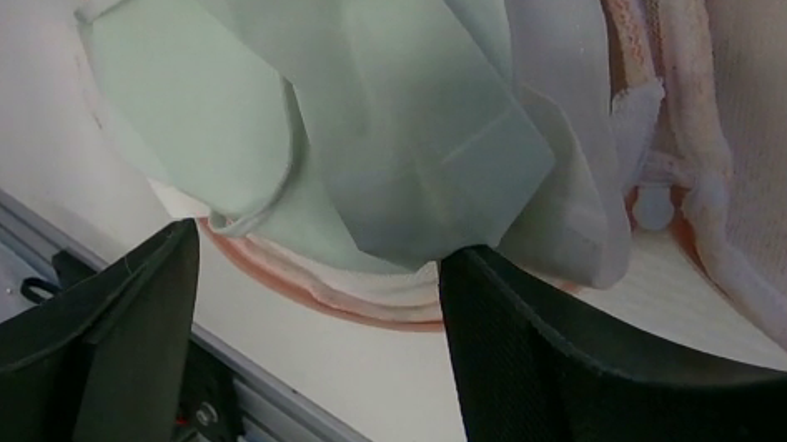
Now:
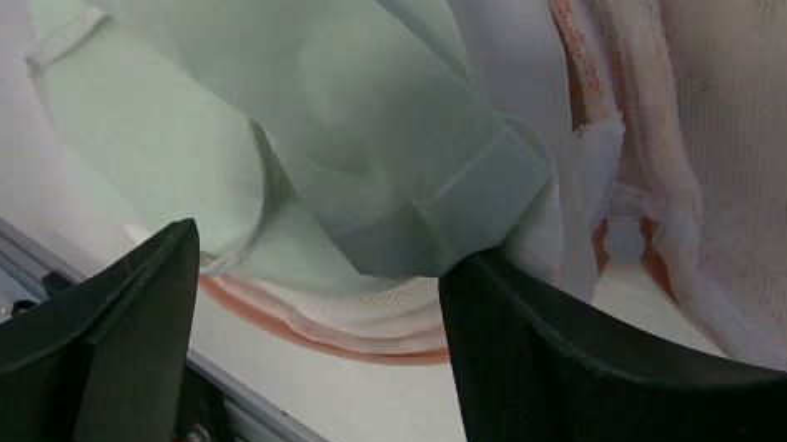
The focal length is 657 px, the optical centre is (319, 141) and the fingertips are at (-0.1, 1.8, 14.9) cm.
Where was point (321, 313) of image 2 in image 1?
[342, 281]
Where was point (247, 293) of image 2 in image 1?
[267, 260]
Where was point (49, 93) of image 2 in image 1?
[94, 46]
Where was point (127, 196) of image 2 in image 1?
[157, 153]
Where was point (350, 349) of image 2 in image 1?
[372, 317]
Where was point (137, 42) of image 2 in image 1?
out of view
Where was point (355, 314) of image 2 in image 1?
[375, 284]
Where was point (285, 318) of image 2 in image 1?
[307, 286]
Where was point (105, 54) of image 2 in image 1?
[151, 9]
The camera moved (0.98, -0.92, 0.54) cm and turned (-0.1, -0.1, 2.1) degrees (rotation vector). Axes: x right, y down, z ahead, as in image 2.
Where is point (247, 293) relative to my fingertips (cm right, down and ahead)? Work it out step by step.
In image 1: (267, 260)
Lens distortion: small
With the camera's turn undone = (267, 260) rotated by (0.1, 0.1, -2.1) degrees = (273, 261)
Disparity in y = 261 - 293 = -32 px
Pixels from centre = 261 - 141 = 120 px
Depth = (focal length * move down - pixels from centre * move ahead) / disparity = (657 * (-0.92) - 120 * 0.54) / (-32) = (-604.44 - 64.8) / (-32) = -669.24 / (-32) = 20.9 cm
Right of the camera = (x - centre x) * depth / focal length = (247 - 319) * 20.9 / 657 = -2.3 cm
Down from the camera = (y - centre y) * depth / focal length = (293 - 141) * 20.9 / 657 = 4.8 cm
Offset = (right, down, depth) - fingertips = (-2.3, 4.8, 20.9) - (-0.1, 1.8, 14.9) = (-2.2, 3.0, 6.0) cm
Between the fingers? no
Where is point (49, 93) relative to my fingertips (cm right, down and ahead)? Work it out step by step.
In image 1: (94, 46)
Lens distortion: small
With the camera's turn undone = (94, 46) rotated by (0.1, 0.1, -2.1) degrees = (92, 53)
Disparity in x = 92 - 49 = 43 px
Pixels from centre = 92 - 319 = -227 px
Depth = (focal length * move right - pixels from centre * move ahead) / disparity = (657 * 0.98 - (-227) * 0.54) / 43 = (643.86 - (-122.58)) / 43 = 766.44 / 43 = 17.8 cm
Right of the camera = (x - centre x) * depth / focal length = (49 - 319) * 17.8 / 657 = -7.3 cm
Down from the camera = (y - centre y) * depth / focal length = (93 - 141) * 17.8 / 657 = -1.3 cm
Offset = (right, down, depth) - fingertips = (-7.3, -1.3, 17.8) - (-0.1, 1.8, 14.9) = (-7.2, -3.1, 2.9) cm
Between the fingers? no
